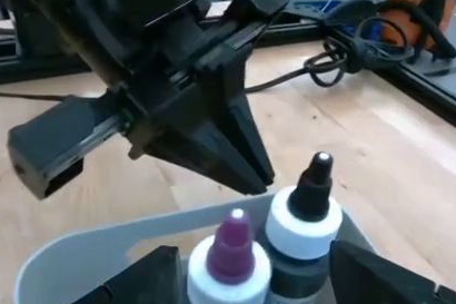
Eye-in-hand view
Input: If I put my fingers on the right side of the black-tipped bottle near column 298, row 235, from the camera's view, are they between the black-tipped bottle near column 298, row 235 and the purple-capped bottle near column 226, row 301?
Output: no
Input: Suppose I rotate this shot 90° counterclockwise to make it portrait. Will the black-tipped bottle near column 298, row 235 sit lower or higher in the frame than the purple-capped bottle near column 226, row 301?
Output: higher
